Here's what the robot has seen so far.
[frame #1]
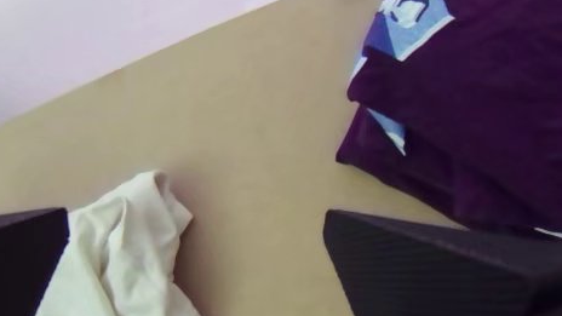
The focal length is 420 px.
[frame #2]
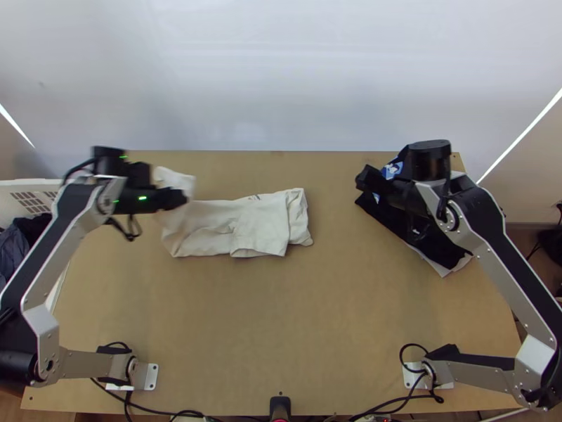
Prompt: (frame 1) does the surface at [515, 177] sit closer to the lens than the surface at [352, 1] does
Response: Yep.

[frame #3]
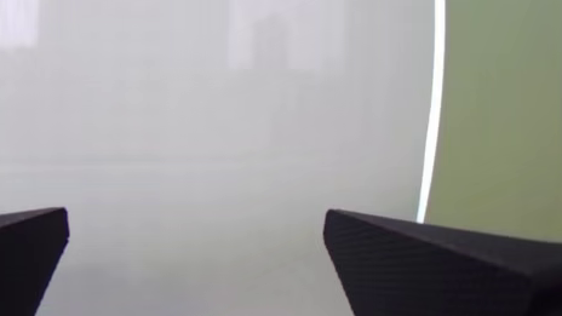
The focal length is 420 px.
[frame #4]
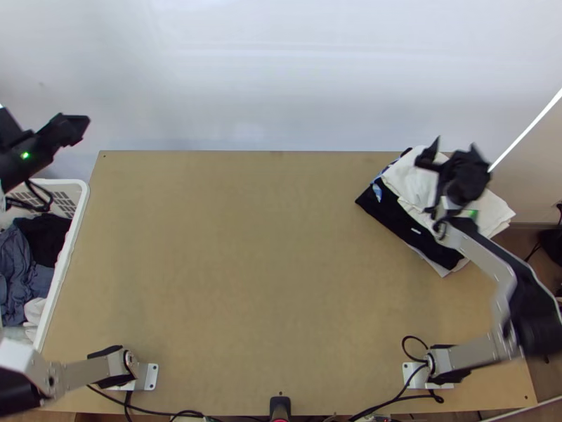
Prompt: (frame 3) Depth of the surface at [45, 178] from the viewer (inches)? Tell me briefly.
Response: The depth of the surface at [45, 178] is 14.4 in.

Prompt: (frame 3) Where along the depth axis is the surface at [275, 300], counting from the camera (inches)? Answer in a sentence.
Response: The surface at [275, 300] has a depth from the camera of 21.3 in.

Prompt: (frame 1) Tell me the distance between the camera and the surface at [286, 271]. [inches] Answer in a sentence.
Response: The range from the camera to the surface at [286, 271] is 13.8 in.

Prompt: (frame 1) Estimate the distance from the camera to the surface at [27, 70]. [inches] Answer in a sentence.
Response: The camera is separated from the surface at [27, 70] by 24.3 in.

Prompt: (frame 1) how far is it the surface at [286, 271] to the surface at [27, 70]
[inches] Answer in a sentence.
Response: The estimated distance from the surface at [27, 70] to the surface at [286, 271] is 22.7 in.

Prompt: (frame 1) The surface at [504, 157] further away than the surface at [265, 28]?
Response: Nope.

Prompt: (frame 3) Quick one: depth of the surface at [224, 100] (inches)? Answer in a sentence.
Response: The camera's distance to the surface at [224, 100] comes out to 17.6 in.

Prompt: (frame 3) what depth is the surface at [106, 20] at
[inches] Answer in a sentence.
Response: In camera coordinates, the surface at [106, 20] has a depth of 14.4 in.

